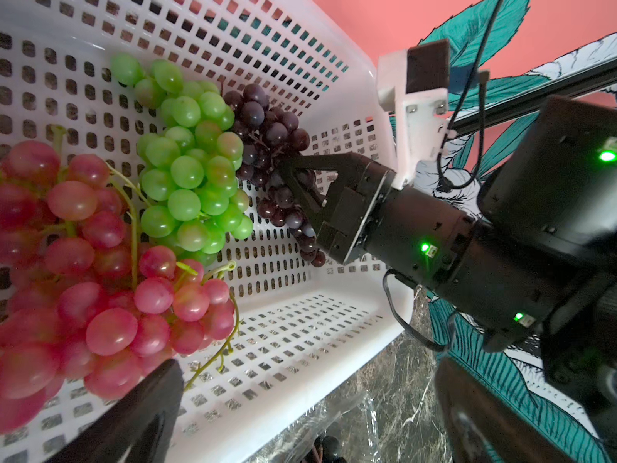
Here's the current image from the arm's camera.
[request] The white basket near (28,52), left or right of the fingertips, and how much?
[reply] Left: 17.0 cm.
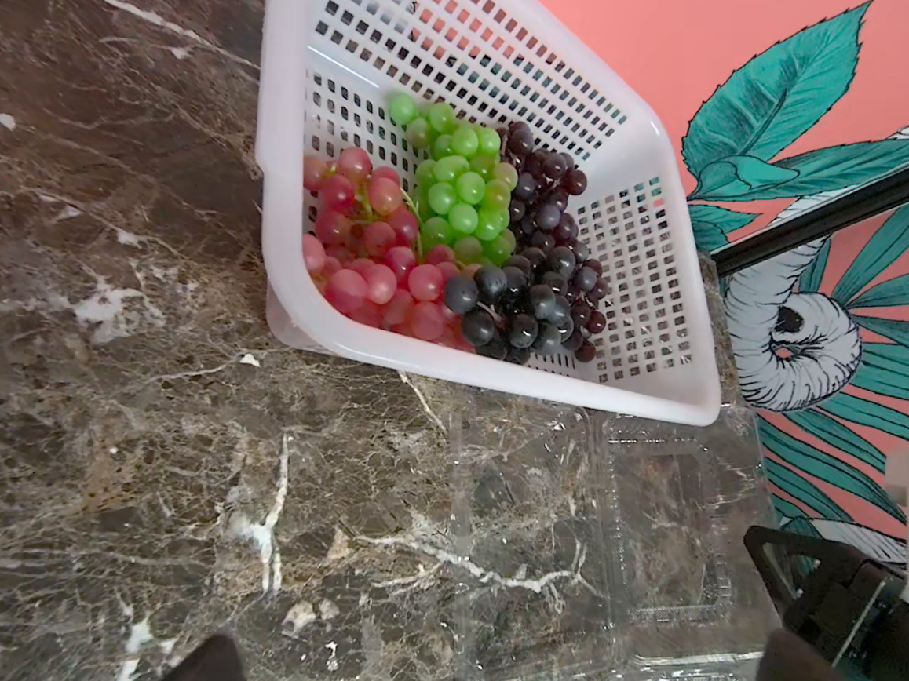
[request] The white basket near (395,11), left or right of the fingertips, and how much?
[reply] Left: 6.5 cm.
